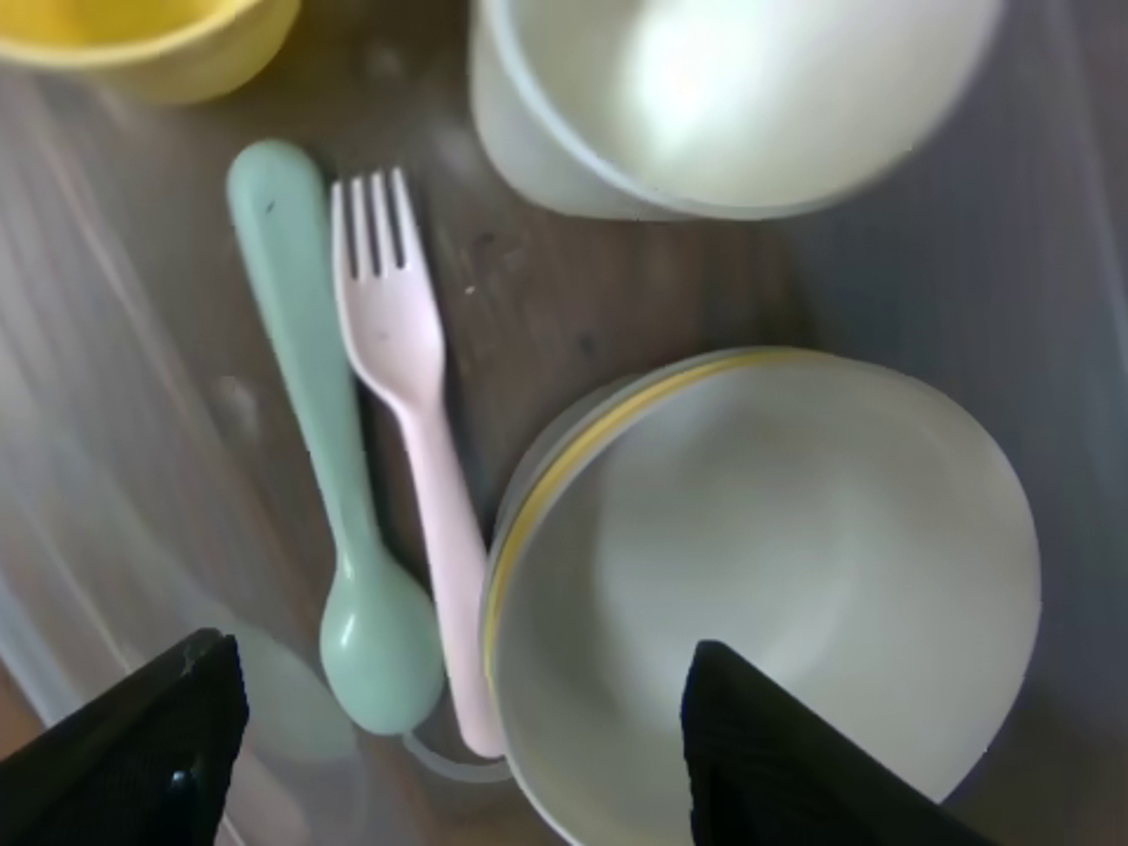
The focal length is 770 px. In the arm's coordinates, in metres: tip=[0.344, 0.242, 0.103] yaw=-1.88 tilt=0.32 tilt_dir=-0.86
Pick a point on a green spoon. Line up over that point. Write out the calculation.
Green spoon: pixel (334, 471)
Spot straight below the gripper: (383, 481)
Gap right in the image ≈ -0.013 m
Gap up in the image ≈ 0.004 m
Image right, in the arm's axes = (cos(yaw), sin(yaw)) = (cos(-1.88), sin(-1.88)) = (-0.304, -0.953)
Image up, in the arm's axes = (-sin(yaw), cos(yaw)) = (0.953, -0.304)
Move = gap right · image right + gap up · image up = -0.013 · (-0.304, -0.953) + 0.004 · (0.953, -0.304) = (0.008, 0.011) m
Goal = tip + move = (0.344, 0.242) + (0.008, 0.011) = (0.352, 0.253) m
Length of the move = √(0.008² + 0.011²) = 0.014 m
Lined up before moving (within 0.02 m)? 0.014 < 0.02, so yes
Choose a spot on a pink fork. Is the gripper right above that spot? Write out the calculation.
Pink fork: pixel (412, 447)
Spot straight below the gripper: (383, 481)
Gap right in the image ≈ 0.007 m
Gap up in the image ≈ 0.011 m
Image right, in the arm's axes = (cos(yaw), sin(yaw)) = (cos(-1.88), sin(-1.88)) = (-0.304, -0.953)
Image up, in the arm's axes = (-sin(yaw), cos(yaw)) = (0.953, -0.304)
Move = gap right · image right + gap up · image up = 0.007 · (-0.304, -0.953) + 0.011 · (0.953, -0.304) = (0.008, -0.010) m
Goal = tip + move = (0.344, 0.242) + (0.008, -0.010) = (0.352, 0.232) m
Length of the move = √(0.008² + (-0.010)²) = 0.013 m
Lined up (within 0.02 m)? 0.013 < 0.02, so yes
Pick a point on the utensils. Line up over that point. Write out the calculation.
Utensils: pixel (454, 581)
Spot straight below the gripper: (383, 481)
Gap right in the image ≈ 0.018 m
Gap up in the image ≈ -0.024 m
Image right, in the arm's axes = (cos(yaw), sin(yaw)) = (cos(-1.88), sin(-1.88)) = (-0.304, -0.953)
Image up, in the arm's axes = (-sin(yaw), cos(yaw)) = (0.953, -0.304)
Move = gap right · image right + gap up · image up = 0.018 · (-0.304, -0.953) + (-0.024) · (0.953, -0.304) = (-0.028, -0.010) m
Goal = tip + move = (0.344, 0.242) + (-0.028, -0.010) = (0.316, 0.232) m
Length of the move = √((-0.028)² + (-0.010)²) = 0.030 m
Lined up before moving (within 0.02 m)? 0.030 ≥ 0.02, so no
